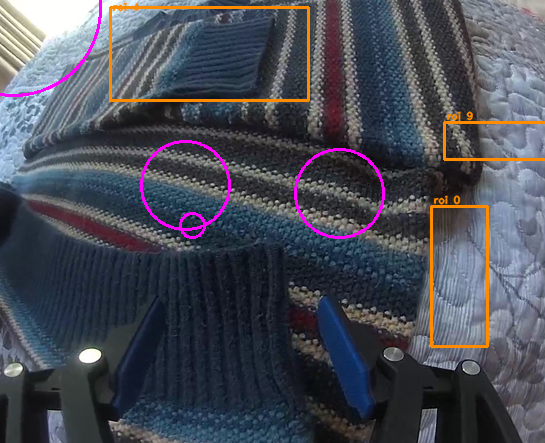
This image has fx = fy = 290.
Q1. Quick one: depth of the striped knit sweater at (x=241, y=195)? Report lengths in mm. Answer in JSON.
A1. {"answer_mm": 166}

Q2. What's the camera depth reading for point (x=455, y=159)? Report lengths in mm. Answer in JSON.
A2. {"answer_mm": 129}

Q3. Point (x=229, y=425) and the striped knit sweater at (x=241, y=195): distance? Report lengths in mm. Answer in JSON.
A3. {"answer_mm": 123}

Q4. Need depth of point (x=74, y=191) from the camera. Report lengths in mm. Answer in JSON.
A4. {"answer_mm": 213}

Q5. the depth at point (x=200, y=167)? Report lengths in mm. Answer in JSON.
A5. {"answer_mm": 181}

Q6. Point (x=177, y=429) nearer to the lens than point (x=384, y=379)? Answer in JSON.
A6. {"answer": false}

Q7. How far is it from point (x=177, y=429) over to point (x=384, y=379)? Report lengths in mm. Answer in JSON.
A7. {"answer_mm": 99}

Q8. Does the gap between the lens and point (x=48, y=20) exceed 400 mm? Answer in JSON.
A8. {"answer": true}

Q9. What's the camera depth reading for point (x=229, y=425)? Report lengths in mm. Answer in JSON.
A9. {"answer_mm": 101}

